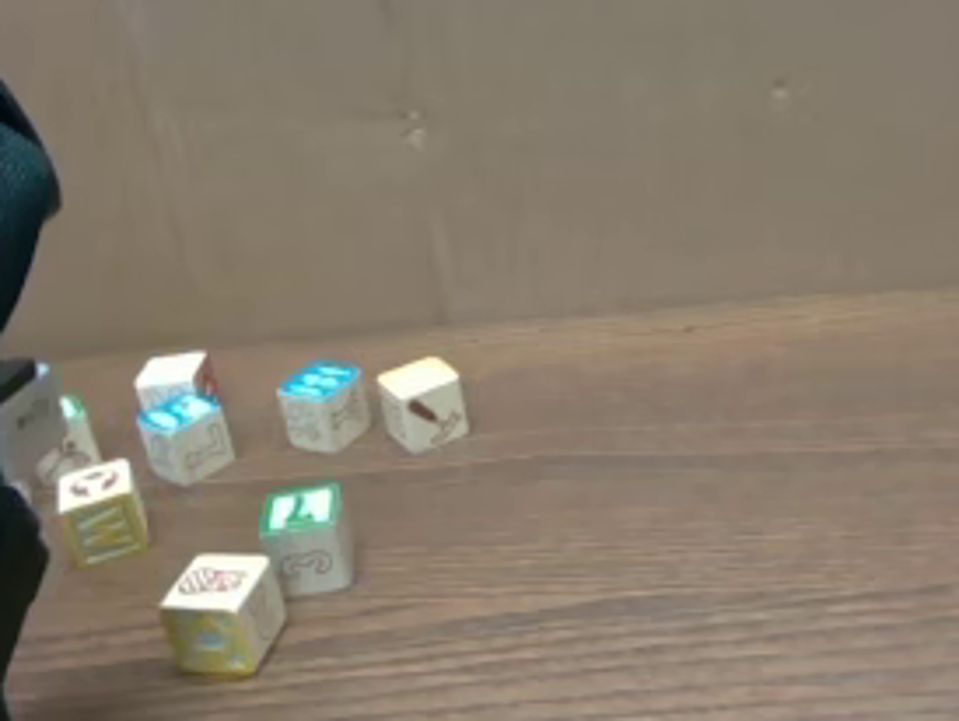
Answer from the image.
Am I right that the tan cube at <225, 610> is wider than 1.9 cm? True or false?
true
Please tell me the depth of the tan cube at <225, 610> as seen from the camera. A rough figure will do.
About 15 in.
